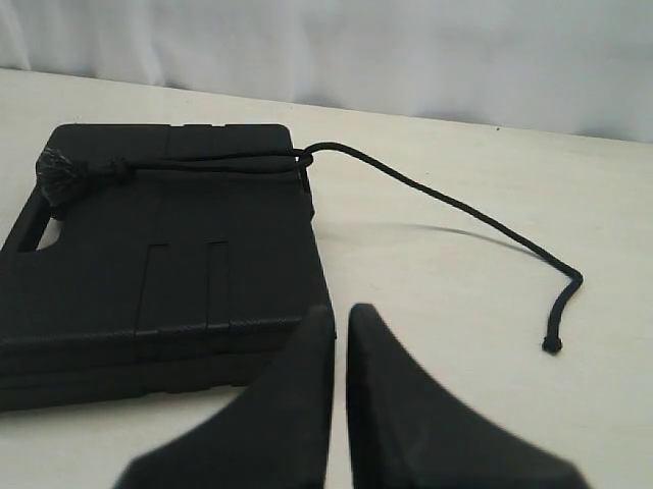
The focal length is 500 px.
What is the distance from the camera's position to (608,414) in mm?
322

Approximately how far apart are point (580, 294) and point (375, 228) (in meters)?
0.18

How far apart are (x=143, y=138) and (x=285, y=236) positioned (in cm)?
19.1

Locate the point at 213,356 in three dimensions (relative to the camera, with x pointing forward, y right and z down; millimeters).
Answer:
(290, -64, 76)

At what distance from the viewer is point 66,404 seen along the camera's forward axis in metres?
0.30

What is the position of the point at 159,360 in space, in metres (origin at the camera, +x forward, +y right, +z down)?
(0.284, -0.093, 0.076)

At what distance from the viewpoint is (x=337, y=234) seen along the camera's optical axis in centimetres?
46.4

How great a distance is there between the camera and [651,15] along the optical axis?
596mm

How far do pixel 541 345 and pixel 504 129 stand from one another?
40.3 centimetres

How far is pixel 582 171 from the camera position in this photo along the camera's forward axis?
602mm

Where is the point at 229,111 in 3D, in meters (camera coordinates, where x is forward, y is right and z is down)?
(0.688, -0.132, -0.155)

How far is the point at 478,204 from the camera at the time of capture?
52.5 centimetres

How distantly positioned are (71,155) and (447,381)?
0.34 meters

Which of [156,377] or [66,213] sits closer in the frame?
[156,377]

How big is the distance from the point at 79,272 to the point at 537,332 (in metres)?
0.32

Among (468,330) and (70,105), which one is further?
(70,105)

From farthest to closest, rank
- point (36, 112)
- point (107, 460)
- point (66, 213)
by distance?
1. point (36, 112)
2. point (66, 213)
3. point (107, 460)

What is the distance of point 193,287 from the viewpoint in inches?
11.90

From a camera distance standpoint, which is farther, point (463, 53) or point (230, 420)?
point (463, 53)

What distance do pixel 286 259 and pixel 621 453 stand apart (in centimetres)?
23.3

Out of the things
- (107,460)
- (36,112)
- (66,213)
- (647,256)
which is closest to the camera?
(107,460)

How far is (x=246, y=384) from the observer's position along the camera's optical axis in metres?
0.32

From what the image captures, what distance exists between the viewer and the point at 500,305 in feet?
1.31
